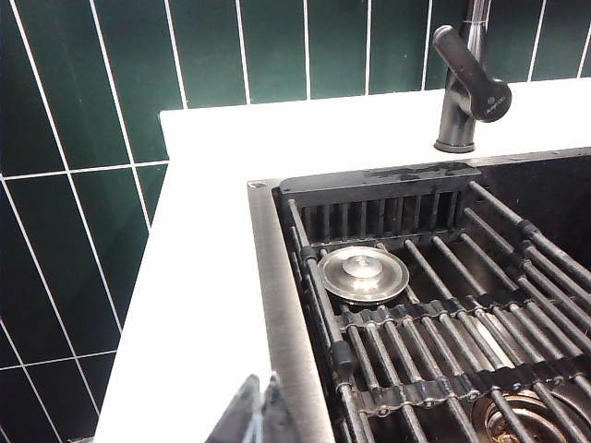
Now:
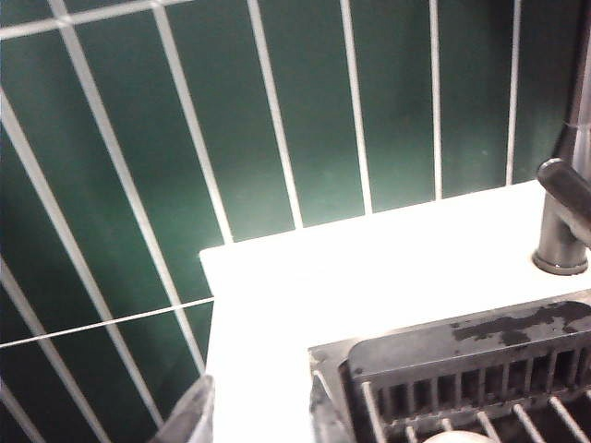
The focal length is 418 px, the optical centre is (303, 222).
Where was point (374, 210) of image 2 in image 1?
[313, 97]
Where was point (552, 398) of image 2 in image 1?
[435, 237]
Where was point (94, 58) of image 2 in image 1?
out of view
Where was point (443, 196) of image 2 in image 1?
[370, 92]
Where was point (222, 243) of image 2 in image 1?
[180, 107]
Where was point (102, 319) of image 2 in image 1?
[64, 168]
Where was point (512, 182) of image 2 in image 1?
[426, 88]
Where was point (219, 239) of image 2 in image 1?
[178, 103]
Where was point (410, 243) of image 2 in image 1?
[341, 130]
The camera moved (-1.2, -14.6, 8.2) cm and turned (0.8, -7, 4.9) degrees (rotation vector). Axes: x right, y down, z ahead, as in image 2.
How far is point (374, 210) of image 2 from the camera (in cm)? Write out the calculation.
Match in image 1: (313, 97)
Lens distortion: small
Corrected for the turn = (313, 97) rotated by (-0.8, 7, -4.9) degrees = (354, 100)
Shift in y = 100 - 210 = -110 px
Pixels from centre = 100 - 222 = -122 px
Depth = (focal length × move down - pixels from centre × move ahead) / shift = (418 × (-14.6) - (-122) × 8.2) / (-110) = (-6102.8 - (-1000.4)) / (-110) = -5102.4 / (-110) = 46.4 cm
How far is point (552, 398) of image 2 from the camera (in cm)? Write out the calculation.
Match in image 1: (435, 237)
Lens distortion: small
Corrected for the turn = (435, 237) rotated by (-0.8, 7, -4.9) degrees = (495, 230)
Shift in y = 230 - 398 = -168 px
Pixels from centre = 230 - 222 = 8 px
Depth = (focal length × move down - pixels from centre × move ahead) / shift = (418 × (-14.6) - 8 × 8.2) / (-168) = (-6102.8 - 65.6) / (-168) = -6168.4 / (-168) = 36.7 cm
